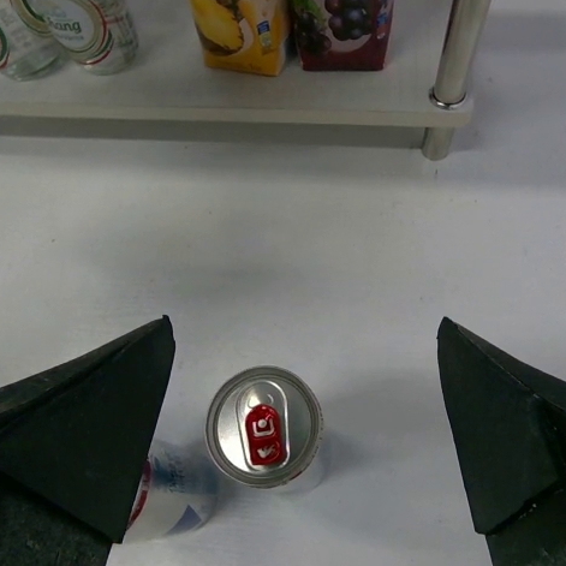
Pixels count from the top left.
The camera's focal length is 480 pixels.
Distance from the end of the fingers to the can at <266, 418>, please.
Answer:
3.0 inches
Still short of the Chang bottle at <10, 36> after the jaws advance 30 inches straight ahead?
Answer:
No
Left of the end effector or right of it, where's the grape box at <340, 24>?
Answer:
Right
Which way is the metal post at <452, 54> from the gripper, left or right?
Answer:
Right
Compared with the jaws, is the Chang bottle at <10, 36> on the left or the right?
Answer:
Left
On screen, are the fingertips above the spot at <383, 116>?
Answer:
No
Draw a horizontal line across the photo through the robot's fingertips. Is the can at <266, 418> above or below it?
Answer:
Below
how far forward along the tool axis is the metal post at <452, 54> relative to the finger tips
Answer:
10.0 inches
